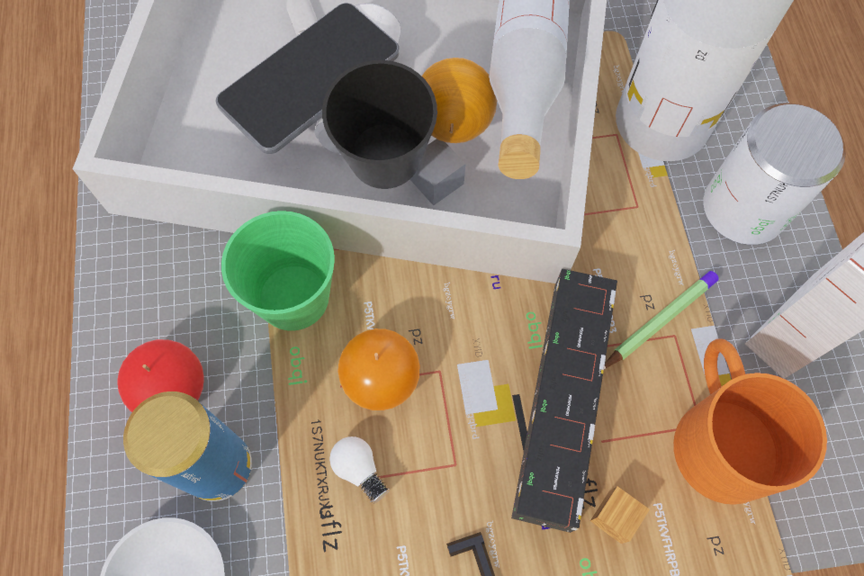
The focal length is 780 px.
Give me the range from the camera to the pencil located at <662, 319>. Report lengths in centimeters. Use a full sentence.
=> The distance between the lens and the pencil located at <662, 319> is 63.5 cm.
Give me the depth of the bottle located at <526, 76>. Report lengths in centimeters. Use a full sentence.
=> Looking through the camera, the bottle located at <526, 76> is about 58.6 cm away.
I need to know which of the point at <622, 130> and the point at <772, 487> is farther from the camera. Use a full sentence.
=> Of the point at <622, 130> and the point at <772, 487>, the camera is farther from the point at <622, 130>.
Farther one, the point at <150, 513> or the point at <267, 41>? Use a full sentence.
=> As for the point at <150, 513> and the point at <267, 41>, the farther away is the point at <267, 41>.
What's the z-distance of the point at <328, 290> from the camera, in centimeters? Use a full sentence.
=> The distance between the lens and the point at <328, 290> is 59.7 cm.
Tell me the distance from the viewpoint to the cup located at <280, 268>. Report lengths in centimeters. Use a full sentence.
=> The distance between the lens and the cup located at <280, 268> is 65.4 cm.
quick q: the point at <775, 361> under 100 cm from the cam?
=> yes
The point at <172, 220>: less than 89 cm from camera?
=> yes
